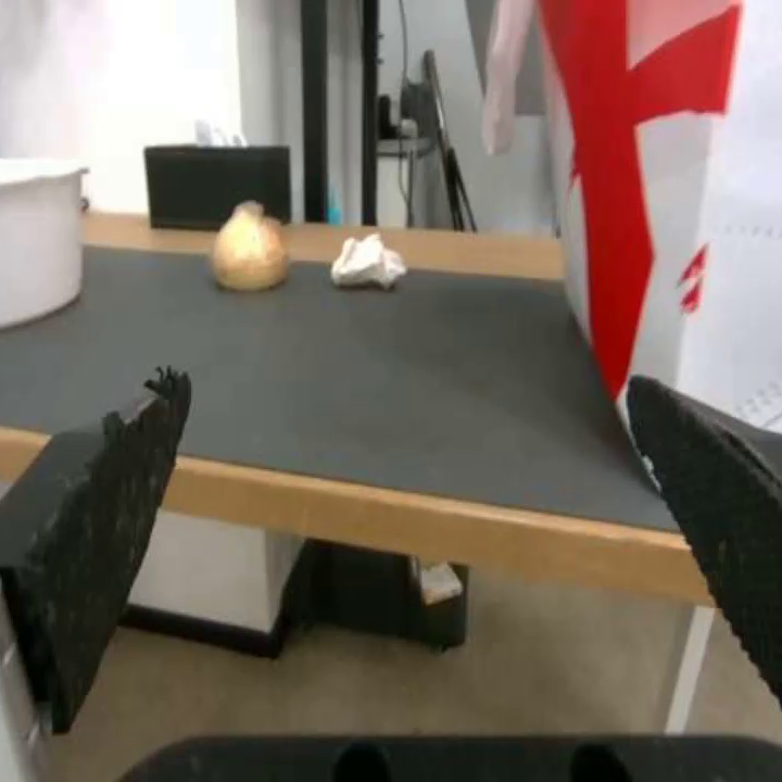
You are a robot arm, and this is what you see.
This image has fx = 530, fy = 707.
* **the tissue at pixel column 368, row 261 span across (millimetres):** 51
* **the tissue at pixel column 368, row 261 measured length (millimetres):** 73
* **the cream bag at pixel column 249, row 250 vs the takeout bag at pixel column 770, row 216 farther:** cream bag
